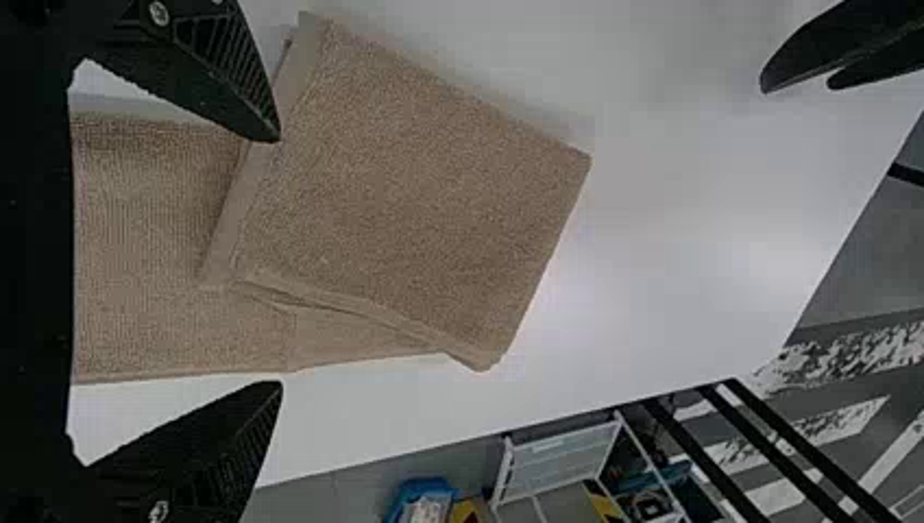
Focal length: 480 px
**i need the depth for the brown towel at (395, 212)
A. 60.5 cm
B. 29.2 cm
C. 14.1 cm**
B

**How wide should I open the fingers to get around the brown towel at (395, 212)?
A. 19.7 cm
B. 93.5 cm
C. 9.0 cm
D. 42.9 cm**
A

